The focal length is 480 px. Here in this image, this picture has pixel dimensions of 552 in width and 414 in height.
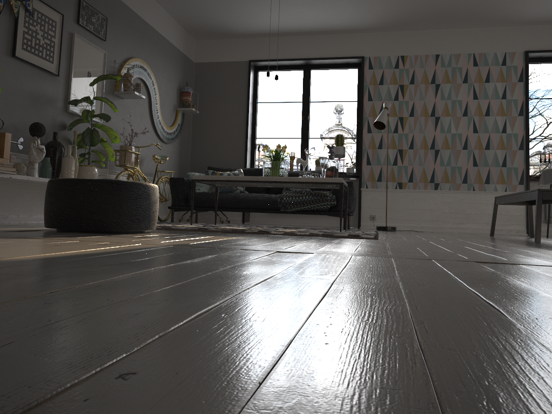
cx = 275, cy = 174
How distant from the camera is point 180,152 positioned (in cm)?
741

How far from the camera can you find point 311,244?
262 centimetres

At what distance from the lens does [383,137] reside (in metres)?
7.16

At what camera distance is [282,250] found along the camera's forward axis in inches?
82.4

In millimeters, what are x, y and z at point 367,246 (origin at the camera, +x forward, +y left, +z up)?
(2656, -509, -399)

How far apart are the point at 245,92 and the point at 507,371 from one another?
24.2 ft

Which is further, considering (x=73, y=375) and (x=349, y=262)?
(x=349, y=262)

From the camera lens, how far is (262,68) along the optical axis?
7.87 m

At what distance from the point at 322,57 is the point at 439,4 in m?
1.88

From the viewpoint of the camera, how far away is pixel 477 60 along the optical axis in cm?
698

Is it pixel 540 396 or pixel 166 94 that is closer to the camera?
pixel 540 396

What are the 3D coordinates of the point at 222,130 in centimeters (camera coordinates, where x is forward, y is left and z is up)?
(770, 86, 71)

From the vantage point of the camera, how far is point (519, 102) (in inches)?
268

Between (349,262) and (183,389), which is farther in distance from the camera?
(349,262)

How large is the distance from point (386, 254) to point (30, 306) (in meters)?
1.58

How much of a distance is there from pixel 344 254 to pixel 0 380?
5.42 ft

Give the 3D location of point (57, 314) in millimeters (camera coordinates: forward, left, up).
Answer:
(698, 320, -204)

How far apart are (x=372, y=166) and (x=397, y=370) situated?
681cm

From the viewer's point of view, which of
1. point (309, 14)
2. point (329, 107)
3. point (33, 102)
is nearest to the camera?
point (33, 102)

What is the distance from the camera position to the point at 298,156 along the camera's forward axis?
128 feet

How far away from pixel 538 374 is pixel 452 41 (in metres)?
7.32

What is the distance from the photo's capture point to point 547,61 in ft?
22.8

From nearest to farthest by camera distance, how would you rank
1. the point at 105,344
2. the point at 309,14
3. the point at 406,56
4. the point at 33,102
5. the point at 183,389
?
the point at 183,389 → the point at 105,344 → the point at 33,102 → the point at 309,14 → the point at 406,56
